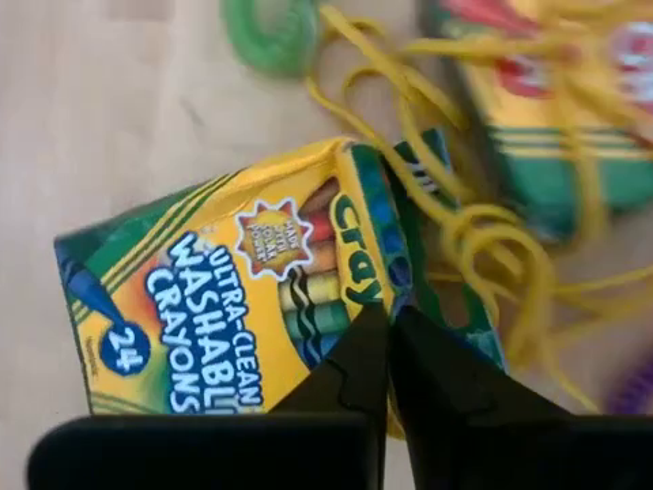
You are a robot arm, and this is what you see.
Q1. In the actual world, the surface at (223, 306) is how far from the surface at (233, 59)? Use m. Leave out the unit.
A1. 0.076

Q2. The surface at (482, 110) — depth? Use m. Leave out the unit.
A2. 0.115

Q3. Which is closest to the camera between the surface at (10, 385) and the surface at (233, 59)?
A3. surface at (233, 59)

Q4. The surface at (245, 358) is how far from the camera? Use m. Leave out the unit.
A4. 0.113

